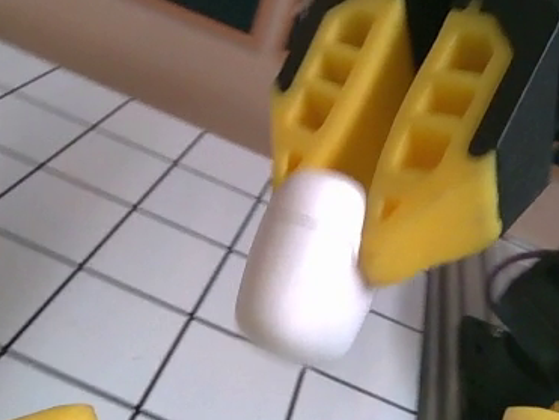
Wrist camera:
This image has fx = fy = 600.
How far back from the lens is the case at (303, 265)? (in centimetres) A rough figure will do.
13 cm
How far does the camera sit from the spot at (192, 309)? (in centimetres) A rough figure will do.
49 cm
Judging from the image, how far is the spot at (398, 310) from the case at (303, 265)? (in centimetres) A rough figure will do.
47 cm
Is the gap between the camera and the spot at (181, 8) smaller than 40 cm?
Nope
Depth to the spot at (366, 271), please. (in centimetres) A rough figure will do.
14 cm
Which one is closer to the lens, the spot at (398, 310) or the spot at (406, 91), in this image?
The spot at (406, 91)
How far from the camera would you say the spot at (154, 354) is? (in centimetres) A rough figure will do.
44 cm
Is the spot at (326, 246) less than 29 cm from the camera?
Yep
